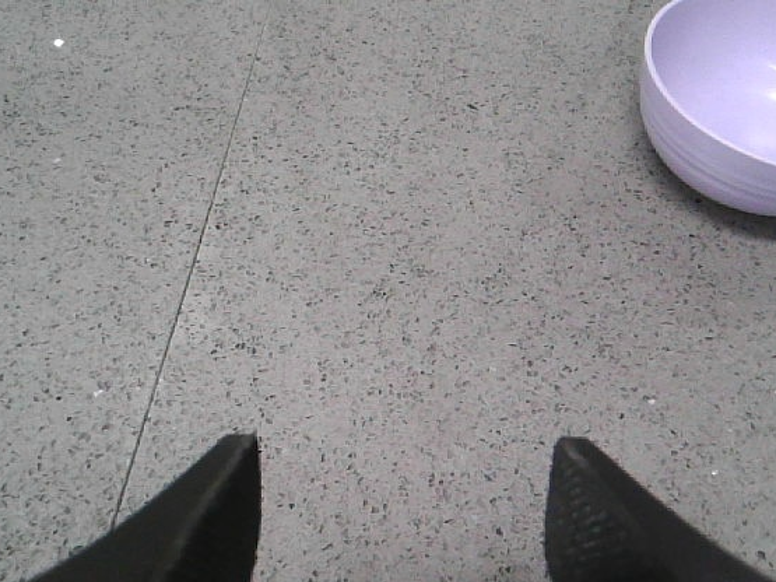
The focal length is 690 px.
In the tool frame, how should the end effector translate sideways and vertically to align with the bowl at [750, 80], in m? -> You'd move 0.184 m right and 0.054 m up.
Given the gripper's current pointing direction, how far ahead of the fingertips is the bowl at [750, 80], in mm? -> Around 286 mm forward.
